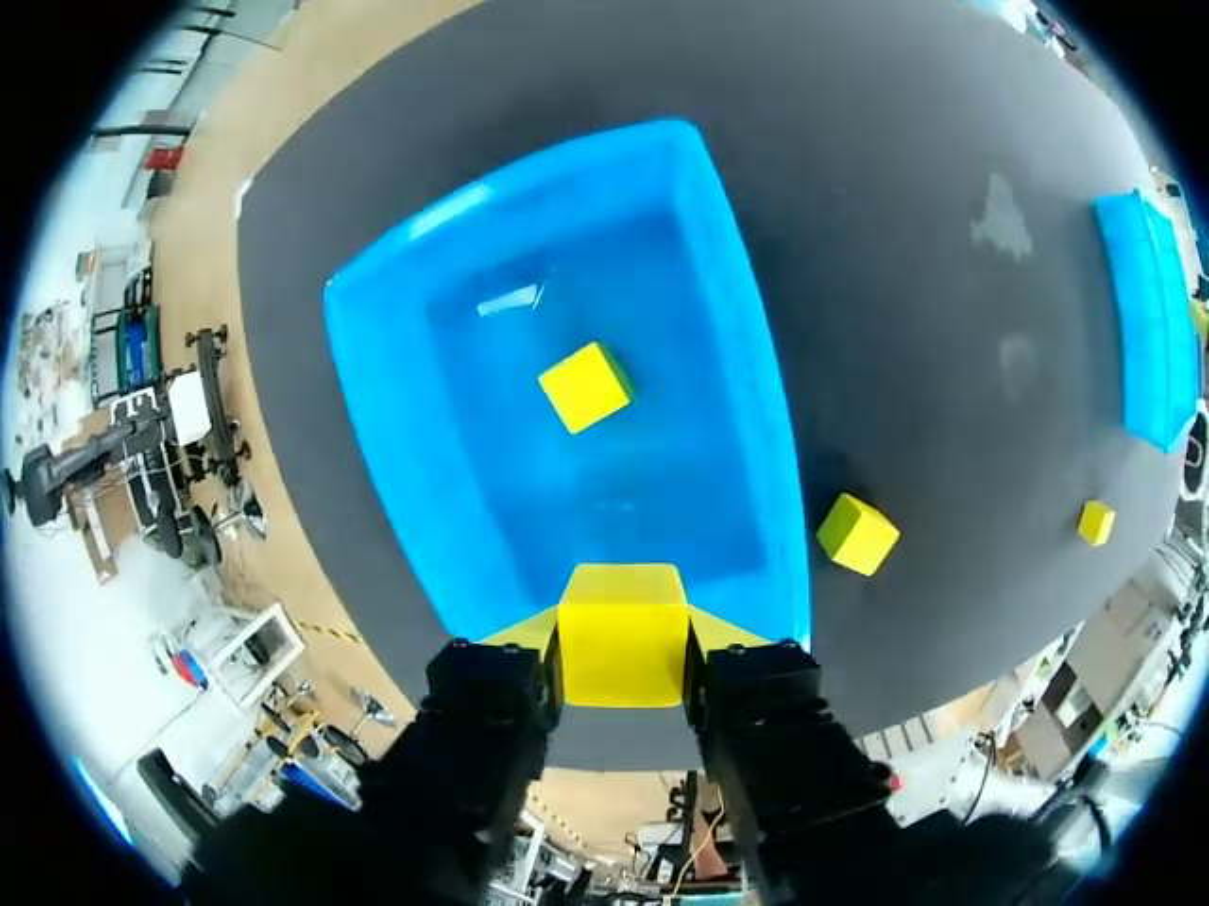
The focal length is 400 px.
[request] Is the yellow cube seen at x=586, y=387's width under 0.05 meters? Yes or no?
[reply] yes
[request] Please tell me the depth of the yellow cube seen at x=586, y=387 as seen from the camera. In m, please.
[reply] approx. 0.168 meters
